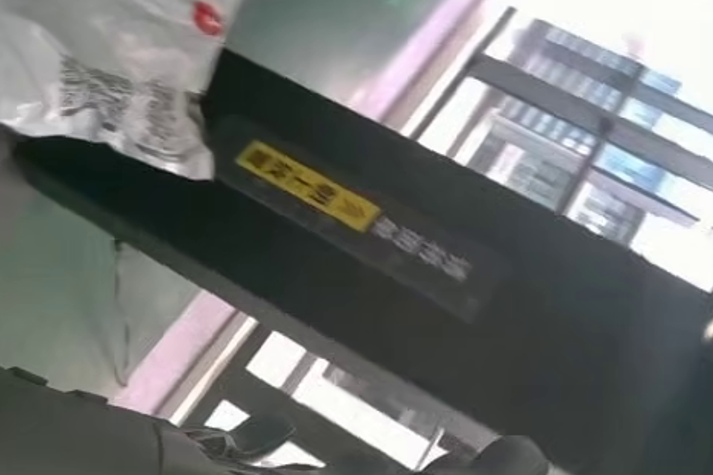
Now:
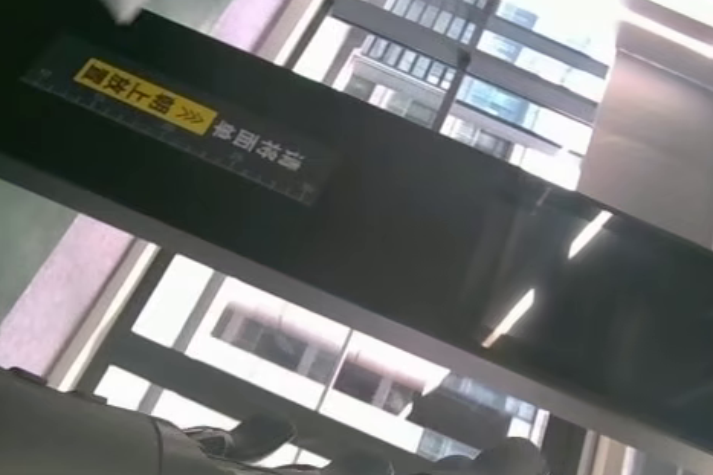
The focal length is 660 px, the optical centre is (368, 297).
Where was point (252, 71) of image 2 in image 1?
[422, 165]
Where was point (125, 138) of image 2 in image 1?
[281, 229]
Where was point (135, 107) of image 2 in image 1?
[294, 196]
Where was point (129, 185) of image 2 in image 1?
[279, 282]
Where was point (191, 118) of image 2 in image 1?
[352, 212]
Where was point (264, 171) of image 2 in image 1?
[425, 278]
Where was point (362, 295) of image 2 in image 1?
[526, 436]
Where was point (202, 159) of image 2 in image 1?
[360, 260]
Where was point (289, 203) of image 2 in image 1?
[450, 318]
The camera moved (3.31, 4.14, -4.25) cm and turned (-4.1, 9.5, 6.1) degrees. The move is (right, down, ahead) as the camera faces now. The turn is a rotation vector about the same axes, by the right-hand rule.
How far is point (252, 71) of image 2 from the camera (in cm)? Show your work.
In image 1: (422, 165)
Lens distortion: small
With the camera's turn undone = (422, 165) rotated by (4.1, -9.5, -6.1) degrees = (295, 116)
Disparity in y = 116 − 71 = 45 px
Pixels from centre = 116 − 297 = -181 px
Depth = (focal length × move down − pixels from centre × move ahead) ÷ disparity = (660 × 4.14 − (-181) × (-4.25)) ÷ 45 = (2732.4 − 769.25) ÷ 45 = 1963.15 ÷ 45 = 43.6 cm
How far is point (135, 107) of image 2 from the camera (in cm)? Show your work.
In image 1: (294, 196)
Lens distortion: small
With the camera's turn undone = (294, 196) rotated by (4.1, -9.5, -6.1) degrees = (165, 158)
Disparity in y = 158 − 107 = 51 px
Pixels from centre = 158 − 297 = -139 px
Depth = (focal length × move down − pixels from centre × move ahead) ÷ disparity = (660 × 4.14 − (-139) × (-4.25)) ÷ 51 = (2732.4 − 590.75) ÷ 51 = 2141.65 ÷ 51 = 42.0 cm
